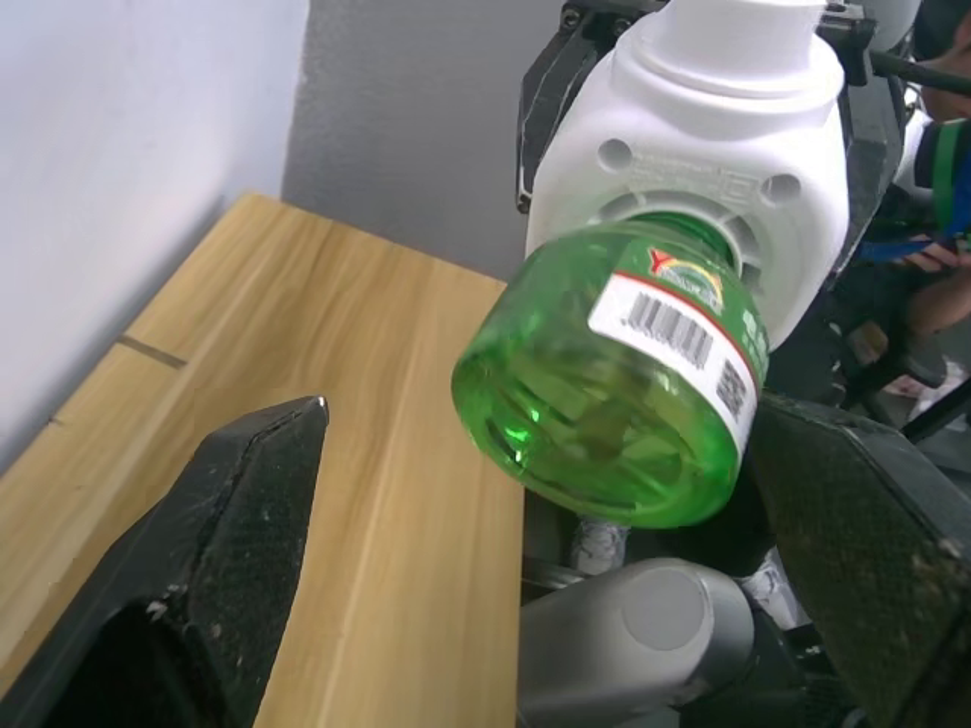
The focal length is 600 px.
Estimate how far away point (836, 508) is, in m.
0.075
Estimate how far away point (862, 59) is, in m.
0.133
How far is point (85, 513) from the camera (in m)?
0.318
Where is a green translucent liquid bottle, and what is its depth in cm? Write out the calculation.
Location: (609, 379)
Edges: (484, 322), (755, 399)
Apparent size = √((755 - 484)² + (399 - 322)²) = 282 px
Physical size ≈ 4.2 cm
Depth = focal length × physical size / apparent size = 600 × 4.2 / 282 = 8.9 cm
